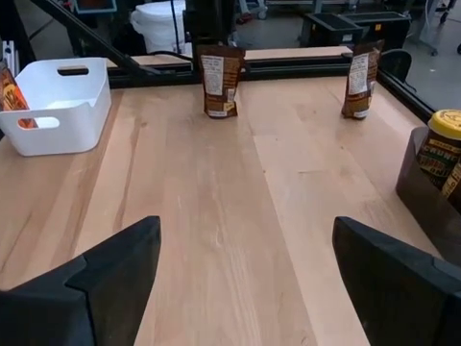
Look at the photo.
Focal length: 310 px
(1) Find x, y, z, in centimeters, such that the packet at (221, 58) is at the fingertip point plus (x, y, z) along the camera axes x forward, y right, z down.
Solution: (37.8, -0.5, -20.0)
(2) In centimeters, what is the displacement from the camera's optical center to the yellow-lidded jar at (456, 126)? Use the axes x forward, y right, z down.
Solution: (31.6, 24.4, -4.9)
